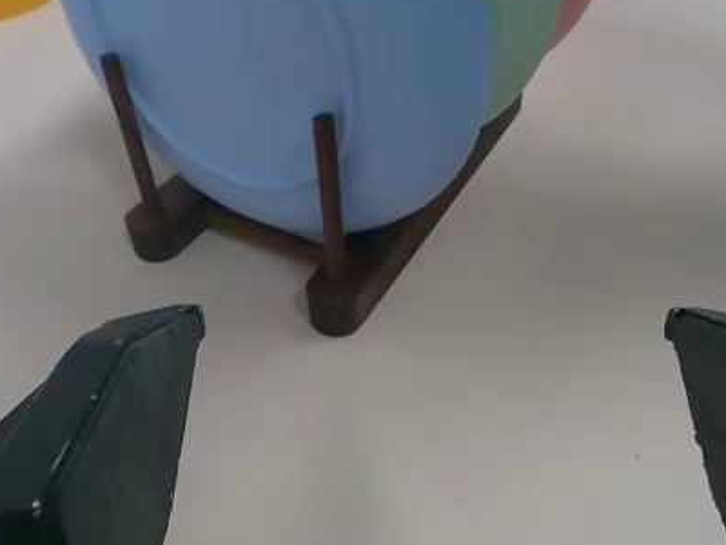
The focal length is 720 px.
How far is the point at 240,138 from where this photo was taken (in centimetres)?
26.9

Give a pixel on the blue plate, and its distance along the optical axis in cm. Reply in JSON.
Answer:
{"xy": [284, 29], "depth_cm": 22.5}

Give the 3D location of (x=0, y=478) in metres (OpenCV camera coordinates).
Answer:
(-0.031, 0.018, 0.062)

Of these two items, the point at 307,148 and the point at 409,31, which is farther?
the point at 307,148

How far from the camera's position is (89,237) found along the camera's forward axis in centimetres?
33.4

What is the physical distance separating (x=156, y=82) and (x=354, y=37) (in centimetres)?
9.6

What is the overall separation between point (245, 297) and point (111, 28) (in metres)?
0.12

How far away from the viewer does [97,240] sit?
332 millimetres

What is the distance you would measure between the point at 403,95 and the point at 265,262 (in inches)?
4.70

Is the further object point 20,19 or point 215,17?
point 20,19

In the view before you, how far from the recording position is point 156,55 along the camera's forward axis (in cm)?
26.3

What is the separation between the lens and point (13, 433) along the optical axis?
0.07 meters

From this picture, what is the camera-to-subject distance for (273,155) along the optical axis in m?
0.27

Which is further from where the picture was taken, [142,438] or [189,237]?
[189,237]

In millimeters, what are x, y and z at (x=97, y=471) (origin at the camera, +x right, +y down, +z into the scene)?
(-25, 19, 68)

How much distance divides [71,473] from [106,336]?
0.070ft

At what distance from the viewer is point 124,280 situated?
0.31 m

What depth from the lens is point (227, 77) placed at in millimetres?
252
